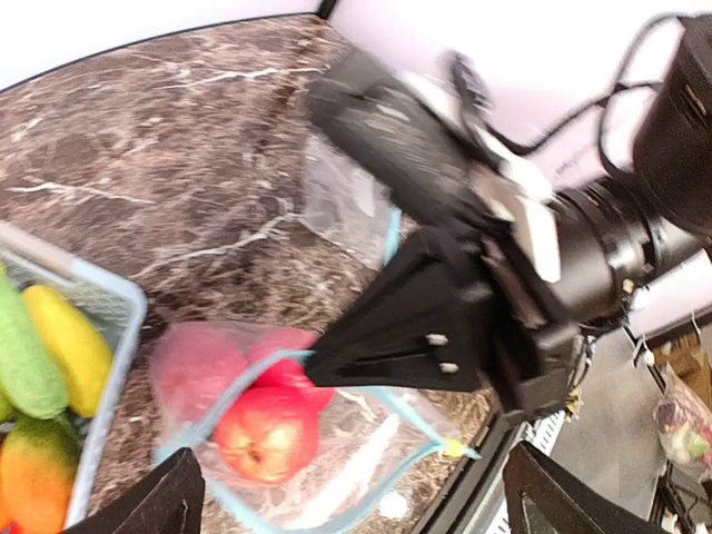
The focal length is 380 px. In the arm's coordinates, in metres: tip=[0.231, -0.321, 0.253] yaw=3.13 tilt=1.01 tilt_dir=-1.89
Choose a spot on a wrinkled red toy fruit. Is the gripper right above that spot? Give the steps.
Wrinkled red toy fruit: at (265, 438)
Where the gripper would land: (250, 466)
Error right in the picture ≈ 0.007 m
Error up in the picture ≈ 0.018 m
Picture right, in the arm's axes = (cos(yaw), sin(yaw)) = (cos(3.13), sin(3.13)) = (-1.000, 0.012)
Picture up, in the arm's axes = (-sin(yaw), cos(yaw)) = (-0.012, -1.000)
Move = error right · picture right + error up · picture up = 0.007 · (-1.000, 0.012) + 0.018 · (-0.012, -1.000) = (-0.007, -0.018) m
New position = tip + move = (0.231, -0.321) + (-0.007, -0.018) = (0.224, -0.339) m
Length of the move = √((-0.007)² + (-0.018)²) = 0.019 m
Lined up (within 0.02 m)? 0.019 < 0.02, so yes
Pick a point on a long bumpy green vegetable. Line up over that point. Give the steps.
Long bumpy green vegetable: at (33, 386)
Where the gripper would land: (250, 466)
Error right in the picture ≈ -0.142 m
Error up in the picture ≈ 0.025 m
Picture right, in the arm's axes = (cos(yaw), sin(yaw)) = (cos(3.13), sin(3.13)) = (-1.000, 0.012)
Picture up, in the arm's axes = (-sin(yaw), cos(yaw)) = (-0.012, -1.000)
Move = error right · picture right + error up · picture up = -0.142 · (-1.000, 0.012) + 0.025 · (-0.012, -1.000) = (0.142, -0.027) m
New position = tip + move = (0.231, -0.321) + (0.142, -0.027) = (0.373, -0.348) m
Length of the move = √(0.142² + (-0.027)²) = 0.145 m
Lined up to begin with (within 0.02 m)? 0.145 ≥ 0.02, so no
